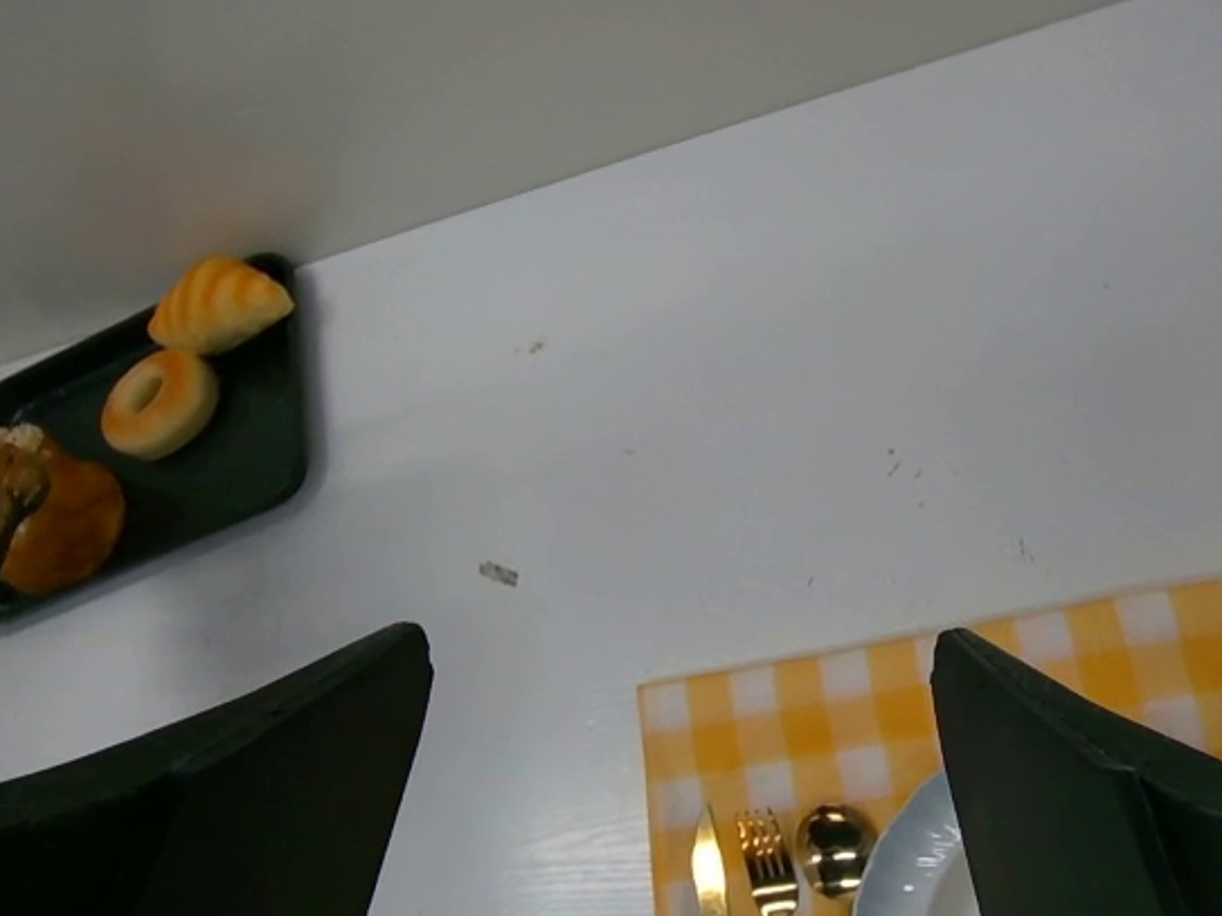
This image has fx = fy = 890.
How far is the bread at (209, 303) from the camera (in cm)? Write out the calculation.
True span ≈ 6.7 cm
Endpoints: (183, 277), (243, 338)
Apparent span = √((243 - 183)² + (338 - 277)²) = 86 px
Depth = focal length × true span / apparent span = 890 × 6.7 / 86 = 69.3 cm
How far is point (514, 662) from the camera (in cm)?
54.7
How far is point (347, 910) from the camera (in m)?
0.119
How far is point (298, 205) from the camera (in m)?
0.668
